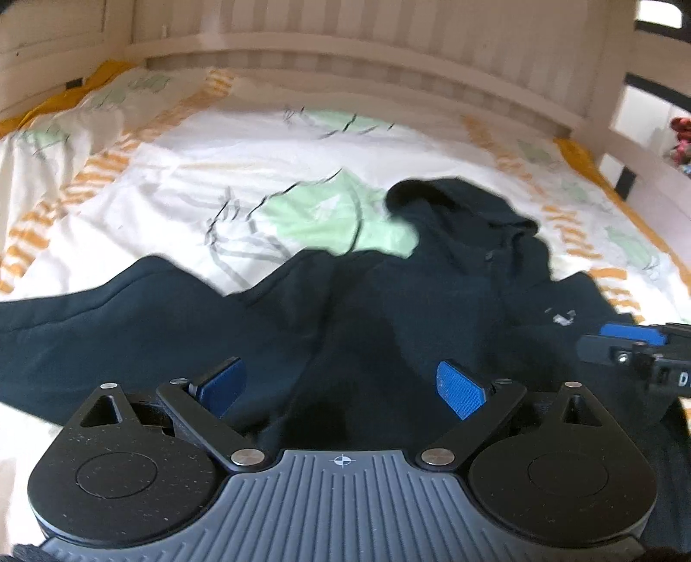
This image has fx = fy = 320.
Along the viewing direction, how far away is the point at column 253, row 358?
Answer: about 19.2 centimetres
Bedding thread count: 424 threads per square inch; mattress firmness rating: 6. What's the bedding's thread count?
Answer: The bedding's thread count is 424 threads per square inch.
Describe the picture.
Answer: A dark hooded top lies spread over white bedding with green and orange patterns, with a pale slatted headboard behind, a black gripper with blue pads in front and part of another at the right.
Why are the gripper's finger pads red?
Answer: They're blue, not red.
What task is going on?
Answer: A dark hooded garment spread on a bed seems to be getting arranged or folded with grippers.
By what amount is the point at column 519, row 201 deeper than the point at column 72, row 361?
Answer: about 35.1 centimetres
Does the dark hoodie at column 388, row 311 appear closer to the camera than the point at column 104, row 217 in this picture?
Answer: yep
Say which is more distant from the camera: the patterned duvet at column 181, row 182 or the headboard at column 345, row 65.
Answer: the headboard
